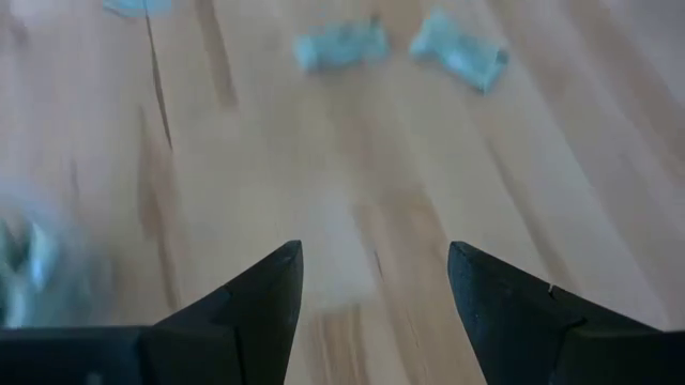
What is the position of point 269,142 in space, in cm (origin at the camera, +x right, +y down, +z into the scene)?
(-4.4, -3.1, 20.1)

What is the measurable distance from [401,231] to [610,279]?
11.0cm

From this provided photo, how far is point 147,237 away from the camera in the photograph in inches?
7.22

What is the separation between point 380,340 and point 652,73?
235 mm

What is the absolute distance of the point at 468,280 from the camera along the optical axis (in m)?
0.092

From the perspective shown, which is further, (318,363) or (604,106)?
(604,106)

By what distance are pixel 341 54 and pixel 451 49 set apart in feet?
0.222

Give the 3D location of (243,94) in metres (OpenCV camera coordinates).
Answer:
(-0.062, -0.062, 0.211)

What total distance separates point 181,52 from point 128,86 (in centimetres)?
3.8

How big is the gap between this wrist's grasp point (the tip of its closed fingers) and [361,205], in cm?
8.1

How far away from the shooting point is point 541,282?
76 millimetres

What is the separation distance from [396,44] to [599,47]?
13.2 centimetres

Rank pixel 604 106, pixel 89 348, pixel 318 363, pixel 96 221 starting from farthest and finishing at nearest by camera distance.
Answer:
pixel 604 106 → pixel 96 221 → pixel 318 363 → pixel 89 348

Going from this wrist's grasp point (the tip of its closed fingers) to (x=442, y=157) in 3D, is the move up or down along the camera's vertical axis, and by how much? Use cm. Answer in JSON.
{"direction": "up", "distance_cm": 4.1}

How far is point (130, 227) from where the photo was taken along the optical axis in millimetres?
185

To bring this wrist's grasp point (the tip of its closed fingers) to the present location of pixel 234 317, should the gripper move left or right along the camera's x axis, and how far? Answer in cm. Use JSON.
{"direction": "left", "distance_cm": 3.0}

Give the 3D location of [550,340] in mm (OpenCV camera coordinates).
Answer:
(37, 26, 61)

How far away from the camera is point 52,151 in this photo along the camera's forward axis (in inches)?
7.86

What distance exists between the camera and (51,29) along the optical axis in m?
0.227

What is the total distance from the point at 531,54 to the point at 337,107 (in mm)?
130

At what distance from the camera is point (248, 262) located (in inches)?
7.07

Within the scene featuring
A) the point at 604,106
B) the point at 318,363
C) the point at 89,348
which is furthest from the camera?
the point at 604,106

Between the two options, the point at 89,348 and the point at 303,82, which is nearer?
the point at 89,348

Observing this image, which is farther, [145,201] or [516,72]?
[516,72]

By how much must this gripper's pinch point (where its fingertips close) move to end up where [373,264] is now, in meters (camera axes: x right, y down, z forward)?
(0.004, 0.016, 0.070)

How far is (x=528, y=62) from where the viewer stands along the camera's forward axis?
0.718 ft

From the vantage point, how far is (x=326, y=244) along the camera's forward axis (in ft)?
0.599
